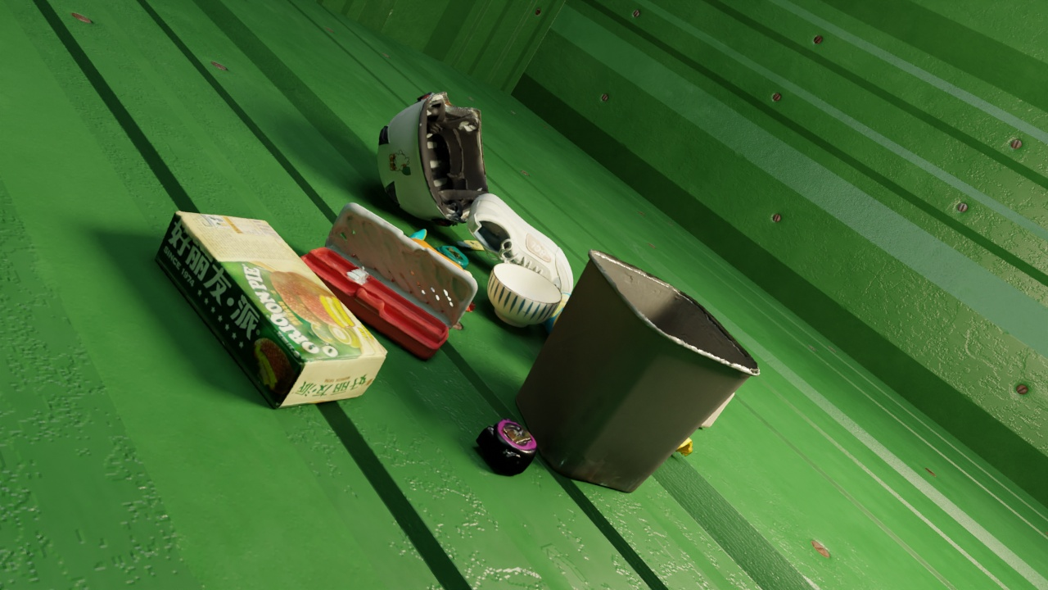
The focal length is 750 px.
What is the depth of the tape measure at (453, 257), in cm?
122.9
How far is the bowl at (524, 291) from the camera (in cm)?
116.2
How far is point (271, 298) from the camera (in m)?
0.726
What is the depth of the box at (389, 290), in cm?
92.4
